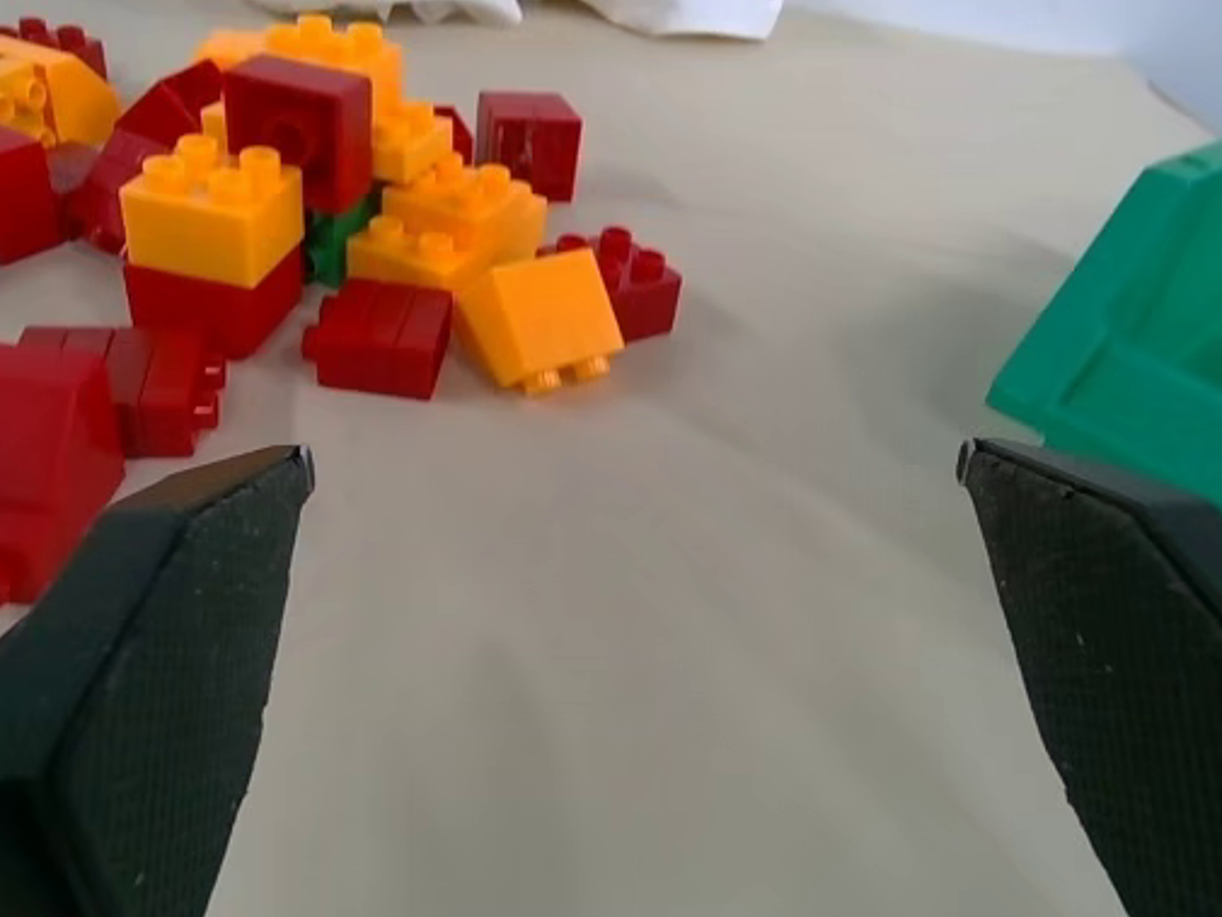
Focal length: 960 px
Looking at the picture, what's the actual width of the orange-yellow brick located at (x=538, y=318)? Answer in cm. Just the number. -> 3.8
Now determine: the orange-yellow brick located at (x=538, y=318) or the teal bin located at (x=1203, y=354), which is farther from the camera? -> teal bin
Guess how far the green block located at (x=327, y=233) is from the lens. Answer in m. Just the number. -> 0.250
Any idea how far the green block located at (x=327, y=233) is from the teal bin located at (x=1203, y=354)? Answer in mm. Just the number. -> 282
